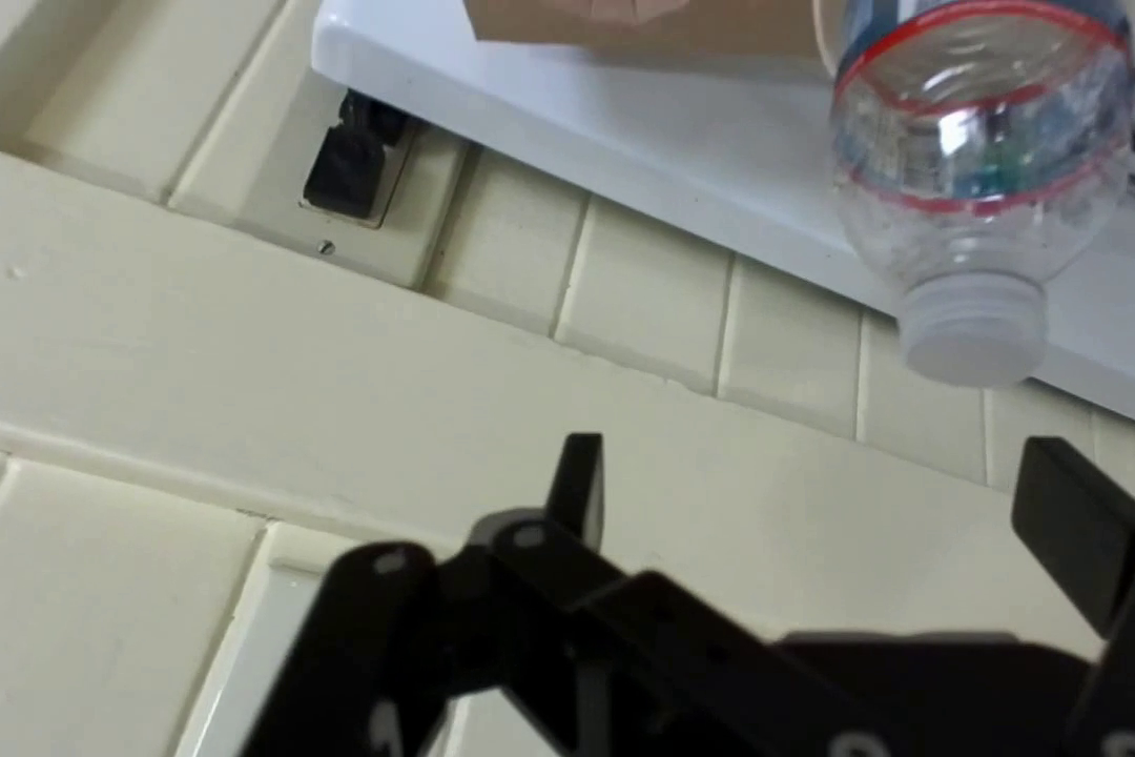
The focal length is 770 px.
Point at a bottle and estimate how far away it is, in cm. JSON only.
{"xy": [985, 85], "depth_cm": 14.8}
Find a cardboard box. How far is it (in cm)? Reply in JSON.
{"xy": [723, 38], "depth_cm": 25.8}
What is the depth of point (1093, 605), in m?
0.131
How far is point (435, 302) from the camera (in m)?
0.324
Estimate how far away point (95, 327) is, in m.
0.272
